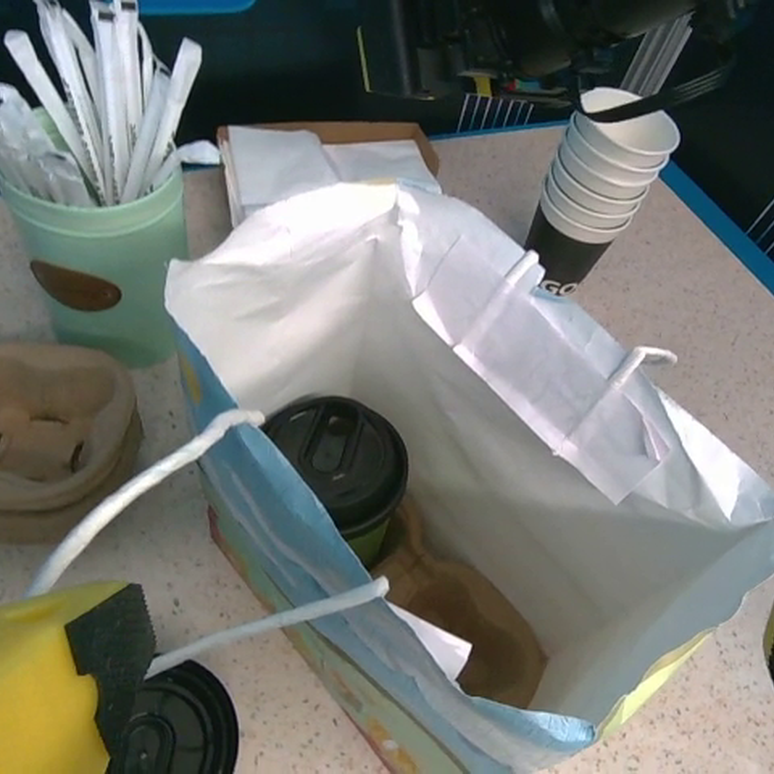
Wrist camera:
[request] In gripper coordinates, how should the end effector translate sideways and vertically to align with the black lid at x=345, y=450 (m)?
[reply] 0.060 meters left / 0.115 meters down
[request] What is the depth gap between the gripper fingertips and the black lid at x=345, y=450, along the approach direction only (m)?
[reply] About 0.222 meters
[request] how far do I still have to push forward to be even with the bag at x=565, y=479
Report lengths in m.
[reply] About 0.176 meters
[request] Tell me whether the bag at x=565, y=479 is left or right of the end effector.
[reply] Right
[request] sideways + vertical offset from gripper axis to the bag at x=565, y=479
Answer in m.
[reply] 0.052 meters right / 0.100 meters down
